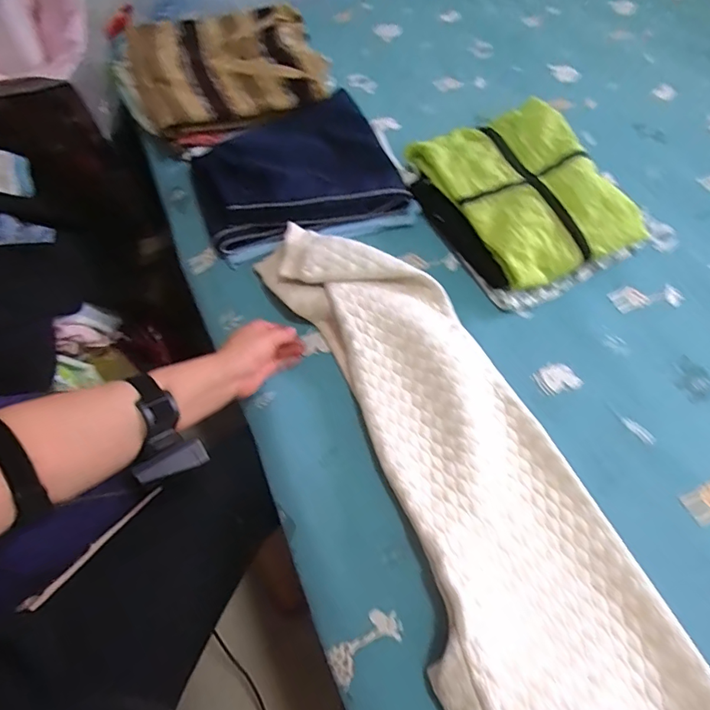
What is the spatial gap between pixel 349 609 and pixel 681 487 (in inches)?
15.15

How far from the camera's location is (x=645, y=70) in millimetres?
921

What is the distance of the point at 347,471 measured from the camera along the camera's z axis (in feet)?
1.816

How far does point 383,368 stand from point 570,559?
11.08 inches

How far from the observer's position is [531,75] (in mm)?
909

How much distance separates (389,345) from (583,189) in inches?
14.04

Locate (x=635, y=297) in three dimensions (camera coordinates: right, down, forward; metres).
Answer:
(0.392, -0.080, 0.662)

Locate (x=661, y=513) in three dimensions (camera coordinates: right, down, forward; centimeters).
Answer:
(33.2, 17.2, 51.3)

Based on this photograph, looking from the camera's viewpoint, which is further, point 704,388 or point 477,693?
point 704,388

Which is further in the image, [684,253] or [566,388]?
[684,253]

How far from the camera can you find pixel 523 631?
0.426 m

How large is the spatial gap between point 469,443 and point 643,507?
0.200m

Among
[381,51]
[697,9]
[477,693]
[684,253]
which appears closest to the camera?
[477,693]

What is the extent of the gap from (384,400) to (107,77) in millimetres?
644

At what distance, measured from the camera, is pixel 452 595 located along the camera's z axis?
0.430m

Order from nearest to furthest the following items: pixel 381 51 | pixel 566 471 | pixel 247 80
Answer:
pixel 566 471 < pixel 247 80 < pixel 381 51

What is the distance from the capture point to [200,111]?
2.389 feet

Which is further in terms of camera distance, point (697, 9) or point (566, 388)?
point (697, 9)

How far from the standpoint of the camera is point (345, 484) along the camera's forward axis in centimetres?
54.7

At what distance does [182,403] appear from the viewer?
1.538 ft

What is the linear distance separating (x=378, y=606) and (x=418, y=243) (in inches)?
19.43

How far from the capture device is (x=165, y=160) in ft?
2.678

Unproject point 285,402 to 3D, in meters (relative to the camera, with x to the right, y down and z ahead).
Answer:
(-0.086, 0.059, 0.590)
